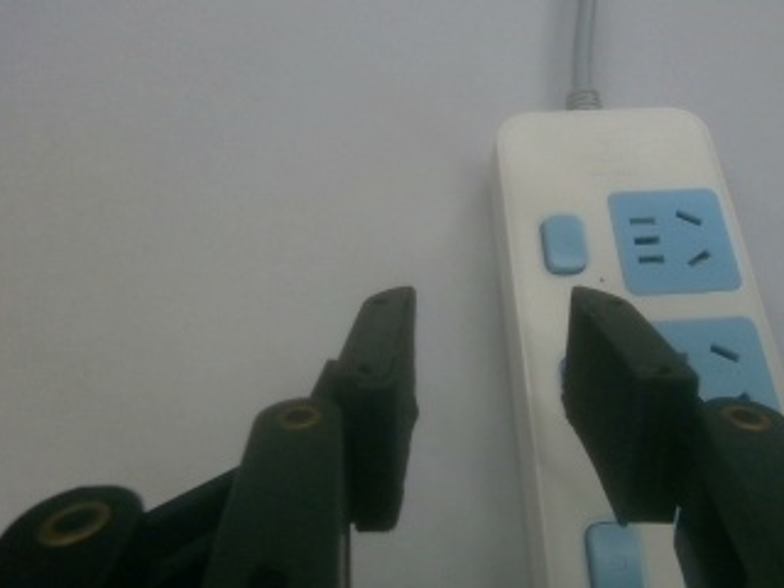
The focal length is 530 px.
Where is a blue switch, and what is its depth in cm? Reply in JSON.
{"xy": [562, 238], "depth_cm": 15.7}
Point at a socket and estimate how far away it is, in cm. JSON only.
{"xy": [667, 221], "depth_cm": 16.1}
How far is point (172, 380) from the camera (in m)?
0.169
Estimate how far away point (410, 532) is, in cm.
15.5
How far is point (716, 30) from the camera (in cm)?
23.1
